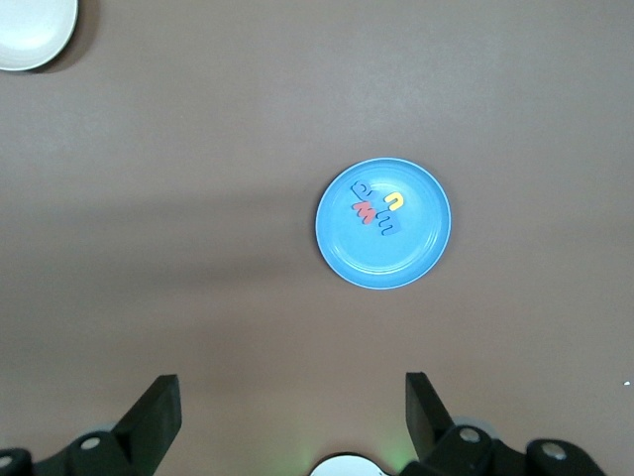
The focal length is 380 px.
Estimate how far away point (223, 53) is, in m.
0.523
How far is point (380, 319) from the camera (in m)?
0.623
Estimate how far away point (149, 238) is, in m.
0.591
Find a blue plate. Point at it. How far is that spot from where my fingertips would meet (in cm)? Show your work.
Where the fingertips would meet: pixel (293, 379), depth ≈ 16.4 cm
Blue plate: pixel (383, 213), depth ≈ 57.2 cm
Ahead = object depth − fingertip depth = 57.2 − 16.4 = 40.8 cm
Right of the fingertips ≈ 10.7 cm
Down from the fingertips ≈ -9.8 cm
Distance = √(ahead² + right² + down²) = √(40.8² + 10.7² + (-9.8)²) = 43.3 cm
